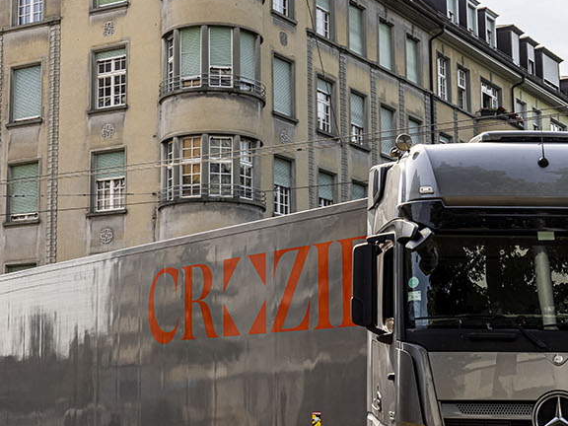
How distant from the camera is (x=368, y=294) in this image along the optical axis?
8.75 m

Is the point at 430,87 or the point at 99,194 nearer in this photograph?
the point at 99,194

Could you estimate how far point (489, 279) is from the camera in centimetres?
836

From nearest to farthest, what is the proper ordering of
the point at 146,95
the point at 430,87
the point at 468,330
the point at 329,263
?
the point at 468,330
the point at 329,263
the point at 146,95
the point at 430,87

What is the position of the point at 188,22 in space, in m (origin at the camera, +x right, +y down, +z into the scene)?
(-2.45, -4.91, 31.61)

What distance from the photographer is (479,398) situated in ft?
26.3

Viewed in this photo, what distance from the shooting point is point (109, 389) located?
15417 millimetres

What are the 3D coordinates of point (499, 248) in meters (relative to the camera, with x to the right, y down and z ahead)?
(1.48, 0.25, 8.43)

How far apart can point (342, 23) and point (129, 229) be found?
1020 cm

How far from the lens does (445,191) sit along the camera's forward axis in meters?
8.64

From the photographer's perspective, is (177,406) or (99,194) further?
(99,194)

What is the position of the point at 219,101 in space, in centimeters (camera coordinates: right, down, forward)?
(-164, -285, 3121)

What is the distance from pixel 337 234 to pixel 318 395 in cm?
160

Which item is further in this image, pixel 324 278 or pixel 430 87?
pixel 430 87

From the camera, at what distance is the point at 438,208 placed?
28.1 ft

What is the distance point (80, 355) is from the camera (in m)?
16.1

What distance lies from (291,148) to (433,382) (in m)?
26.5

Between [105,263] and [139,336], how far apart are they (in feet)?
4.20

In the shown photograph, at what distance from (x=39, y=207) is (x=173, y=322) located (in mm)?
21153

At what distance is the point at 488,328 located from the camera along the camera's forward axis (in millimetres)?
8204

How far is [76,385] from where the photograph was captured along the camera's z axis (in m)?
16.1

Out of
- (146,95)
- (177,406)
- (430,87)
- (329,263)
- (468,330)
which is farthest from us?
(430,87)

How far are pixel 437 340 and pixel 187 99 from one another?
2369 centimetres
